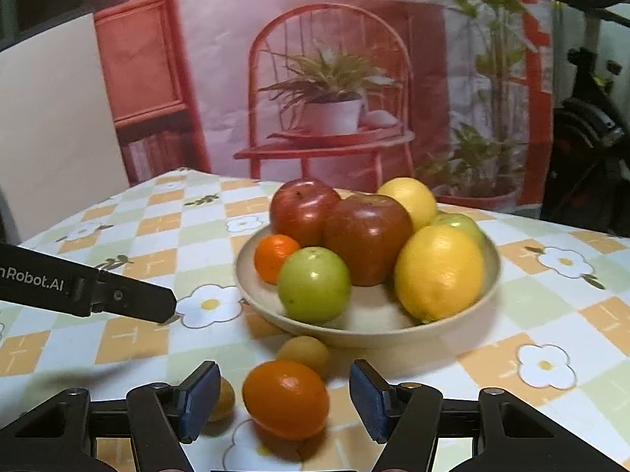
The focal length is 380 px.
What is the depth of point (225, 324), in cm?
26.0
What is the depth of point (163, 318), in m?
0.190
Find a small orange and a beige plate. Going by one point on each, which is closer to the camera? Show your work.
Small orange: pixel (285, 397), depth ~ 15.5 cm
Beige plate: pixel (373, 321), depth ~ 23.5 cm
Compare the depths: 15.5 < 23.5
Answer: small orange
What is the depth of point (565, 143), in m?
0.921
